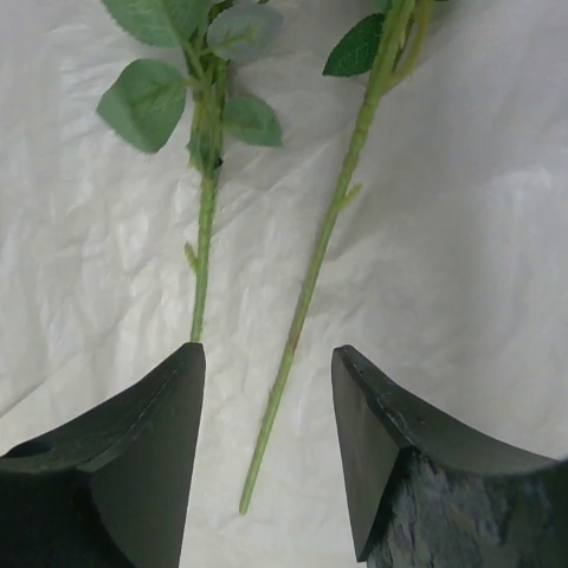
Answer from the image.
| gripper lateral delta to the paper at <546, 275> (centimeters; positive means right) | 12.4 |
| the paper at <546, 275> forward separation from fingertips along the approach axis (centimeters) | 7.0 |
